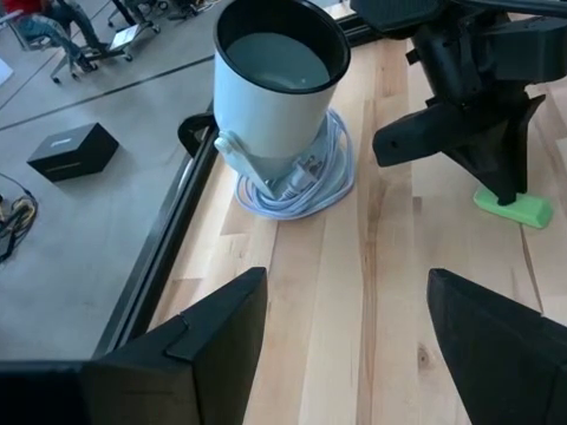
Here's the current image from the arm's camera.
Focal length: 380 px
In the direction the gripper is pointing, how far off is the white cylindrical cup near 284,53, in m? Roughly 0.308 metres
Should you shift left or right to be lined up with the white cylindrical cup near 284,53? Left
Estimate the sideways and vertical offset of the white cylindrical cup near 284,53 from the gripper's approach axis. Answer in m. 0.039 metres to the left, 0.077 metres up
